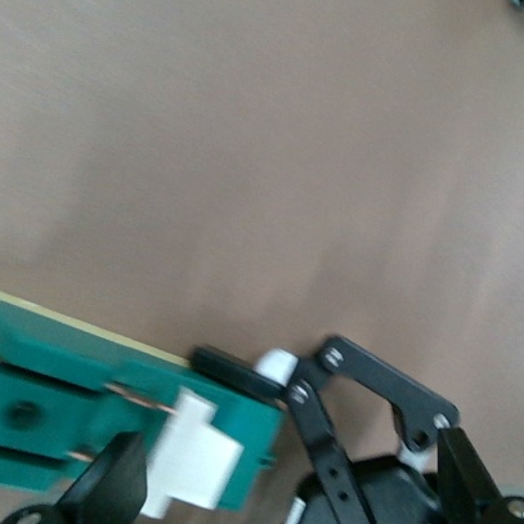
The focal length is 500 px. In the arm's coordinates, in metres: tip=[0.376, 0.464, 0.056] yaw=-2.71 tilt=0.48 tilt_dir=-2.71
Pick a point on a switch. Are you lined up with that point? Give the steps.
Switch: pixel (27, 397)
Going straight down, the gripper lands at: (258, 404)
Error right in the image ~ -0.075 m
Error up in the image ~ 0.024 m
Image right, in the arm's axes = (cos(yaw), sin(yaw)) = (cos(-2.71), sin(-2.71)) = (-0.908, -0.418)
Image up, in the arm's axes = (-sin(yaw), cos(yaw)) = (0.418, -0.908)
Move = error right * image right + error up * image up = -0.075 * (-0.908, -0.418) + 0.024 * (0.418, -0.908) = (0.078, 0.010) m
Target = tip + move = (0.376, 0.464) + (0.078, 0.010) = (0.454, 0.474) m
Distance to move = sqrt(0.078**2 + 0.010**2) = 0.079 m
Lined up (within 0.02 m)? 0.079 >= 0.02, so no
